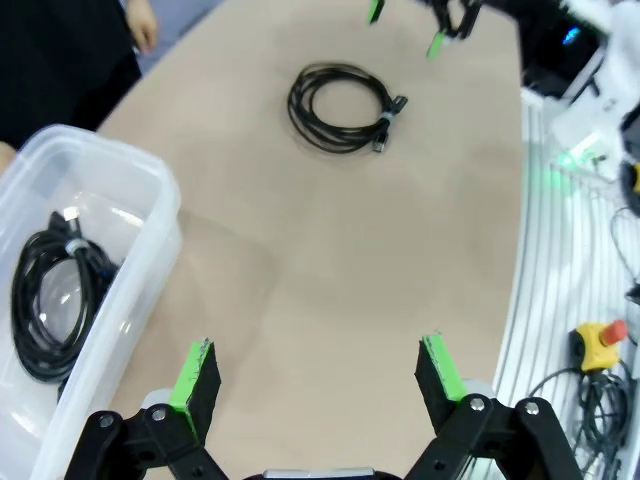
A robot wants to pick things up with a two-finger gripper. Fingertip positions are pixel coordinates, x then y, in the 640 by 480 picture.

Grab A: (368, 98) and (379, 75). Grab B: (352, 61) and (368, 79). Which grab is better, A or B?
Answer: A

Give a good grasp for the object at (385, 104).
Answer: [[365, 116], [403, 130]]

